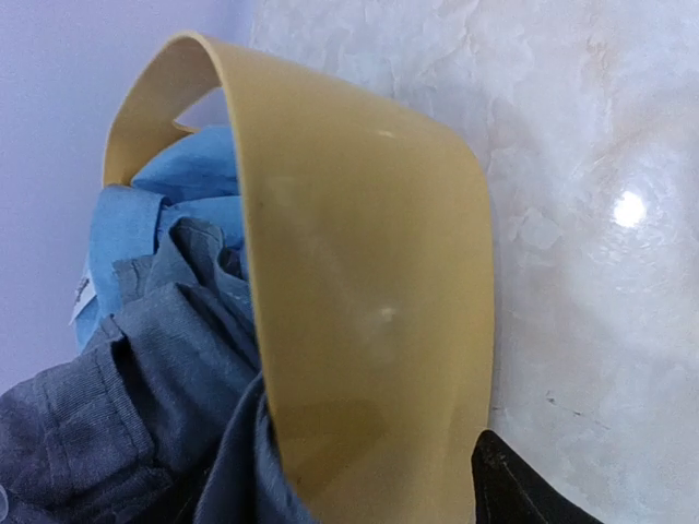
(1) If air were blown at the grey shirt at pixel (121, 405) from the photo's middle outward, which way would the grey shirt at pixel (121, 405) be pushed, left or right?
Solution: left
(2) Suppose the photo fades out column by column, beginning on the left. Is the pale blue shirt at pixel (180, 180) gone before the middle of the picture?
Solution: yes
